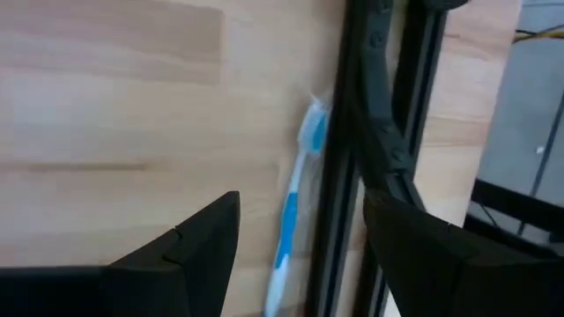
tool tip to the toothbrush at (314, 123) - 9.7 cm.
